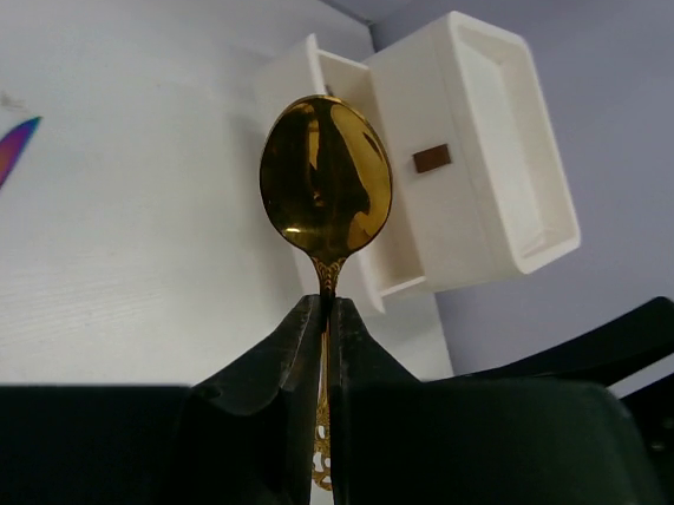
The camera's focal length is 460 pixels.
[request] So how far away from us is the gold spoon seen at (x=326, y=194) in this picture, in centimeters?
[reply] 12.8 cm
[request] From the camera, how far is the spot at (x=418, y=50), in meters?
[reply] 0.465 m
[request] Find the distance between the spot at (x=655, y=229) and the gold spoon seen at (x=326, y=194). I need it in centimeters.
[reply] 71.4 cm
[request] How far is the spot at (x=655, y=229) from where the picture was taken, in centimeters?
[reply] 66.3 cm
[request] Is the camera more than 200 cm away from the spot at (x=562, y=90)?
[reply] no
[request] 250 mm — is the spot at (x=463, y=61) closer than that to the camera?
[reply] no
